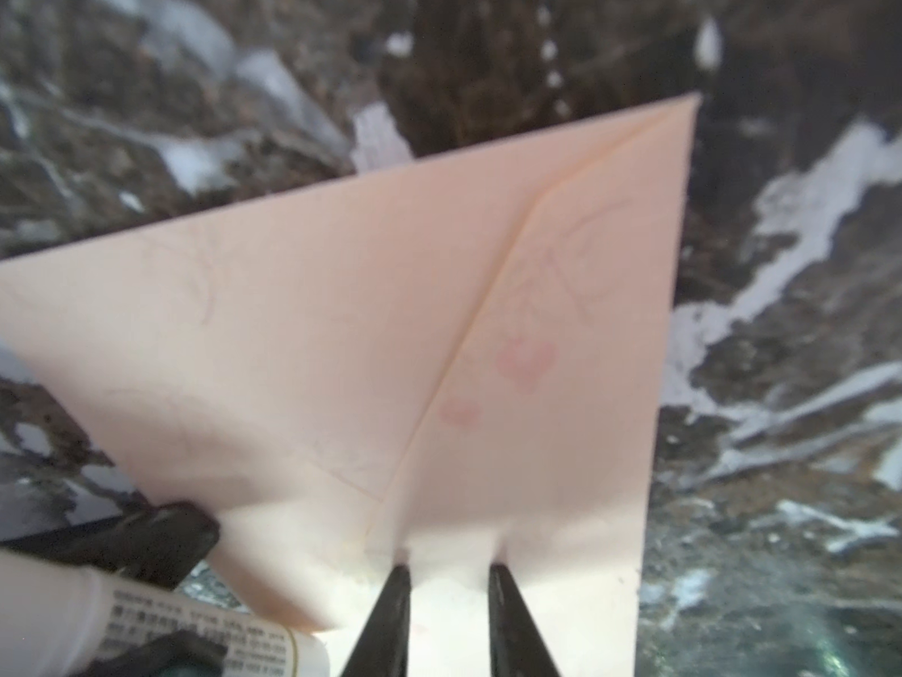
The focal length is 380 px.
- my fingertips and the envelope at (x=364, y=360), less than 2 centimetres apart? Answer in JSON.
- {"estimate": false}
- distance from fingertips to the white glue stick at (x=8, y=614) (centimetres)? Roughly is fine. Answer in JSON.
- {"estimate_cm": 8}
